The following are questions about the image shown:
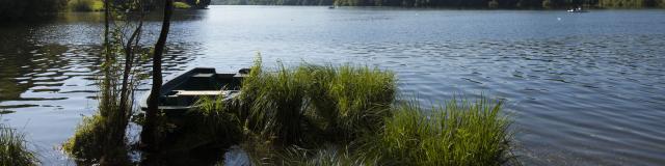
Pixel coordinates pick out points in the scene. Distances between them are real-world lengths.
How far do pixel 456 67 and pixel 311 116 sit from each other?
48.2 feet

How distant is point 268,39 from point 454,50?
16848 millimetres

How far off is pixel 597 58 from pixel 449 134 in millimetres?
22848

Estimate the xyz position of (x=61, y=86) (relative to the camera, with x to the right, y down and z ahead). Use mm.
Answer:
(-8737, 117, 18500)

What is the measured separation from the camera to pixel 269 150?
376 inches

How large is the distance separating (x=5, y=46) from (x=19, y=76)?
15.4 metres

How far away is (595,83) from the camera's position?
18.9 meters

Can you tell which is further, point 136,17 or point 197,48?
point 197,48

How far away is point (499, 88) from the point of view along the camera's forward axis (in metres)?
18.0

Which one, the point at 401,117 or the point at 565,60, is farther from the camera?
the point at 565,60

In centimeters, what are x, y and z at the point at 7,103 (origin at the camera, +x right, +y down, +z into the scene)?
(-864, 54, 1525)

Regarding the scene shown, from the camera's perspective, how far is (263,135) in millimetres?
9812

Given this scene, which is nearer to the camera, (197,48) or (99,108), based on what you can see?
(99,108)

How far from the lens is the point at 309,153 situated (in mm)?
9539

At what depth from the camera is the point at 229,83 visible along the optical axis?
13266mm

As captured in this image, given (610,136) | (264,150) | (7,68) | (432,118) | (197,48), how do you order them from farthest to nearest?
(197,48)
(7,68)
(610,136)
(264,150)
(432,118)

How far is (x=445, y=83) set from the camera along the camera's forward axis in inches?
757

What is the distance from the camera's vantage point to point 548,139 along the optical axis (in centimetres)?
1120

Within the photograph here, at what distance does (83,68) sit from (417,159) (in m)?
20.1

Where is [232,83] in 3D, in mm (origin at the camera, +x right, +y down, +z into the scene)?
(-2284, 12, 13055)

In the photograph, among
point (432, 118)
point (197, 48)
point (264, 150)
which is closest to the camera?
point (432, 118)

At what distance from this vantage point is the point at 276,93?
9.66 metres

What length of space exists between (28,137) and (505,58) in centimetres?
2172
